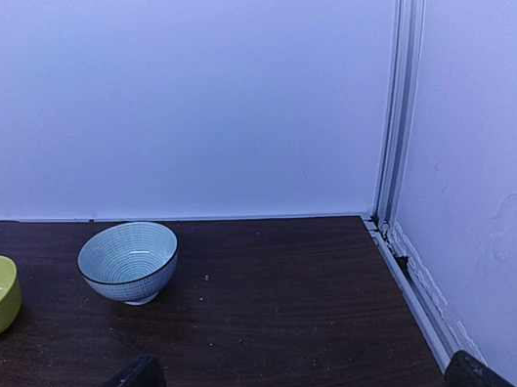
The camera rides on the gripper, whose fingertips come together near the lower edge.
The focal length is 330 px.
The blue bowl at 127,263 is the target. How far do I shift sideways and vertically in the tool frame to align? 19.5cm left, 11.4cm down
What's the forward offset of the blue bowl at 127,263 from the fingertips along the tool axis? 21.7cm
